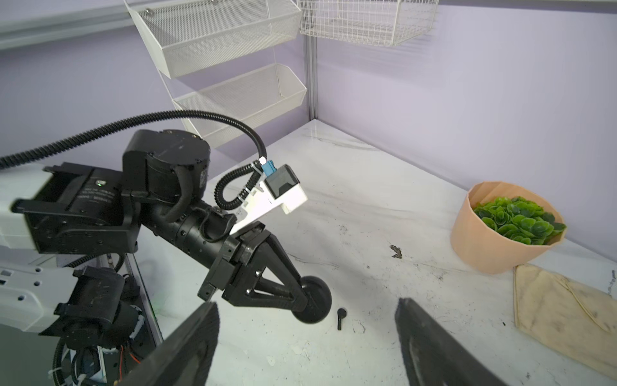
What is the distance between the camera and the spot at x=388, y=373? Measure in centimeters. Reply in plain English. -> In this image, the depth of the spot at x=388, y=373 is roughly 33.4 centimetres.
Looking at this photo, what's the depth of the spot at x=481, y=39? Measure in centimeters. Reply in plain English. -> The spot at x=481, y=39 appears at a camera distance of 43.4 centimetres.
Could you estimate how much farther the spot at x=428, y=124 is from the camera than the spot at x=154, y=295? Measure in centimeters. Reply in plain English. -> The spot at x=428, y=124 is more remote from the camera than the spot at x=154, y=295 by 15.2 centimetres.
